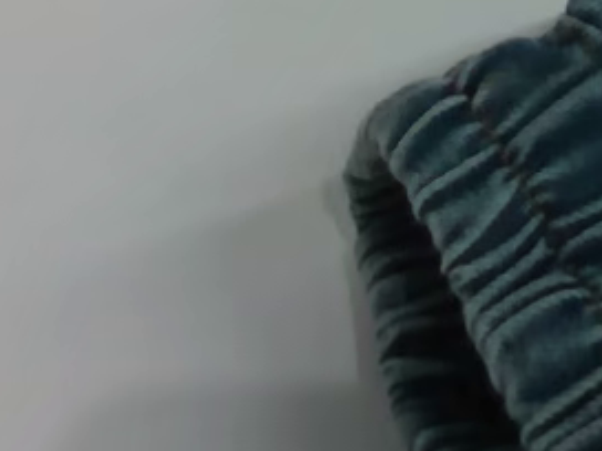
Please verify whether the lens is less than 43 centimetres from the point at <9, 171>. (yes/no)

yes

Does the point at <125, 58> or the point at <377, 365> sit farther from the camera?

the point at <125, 58>

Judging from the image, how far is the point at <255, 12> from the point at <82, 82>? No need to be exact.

about 4 centimetres

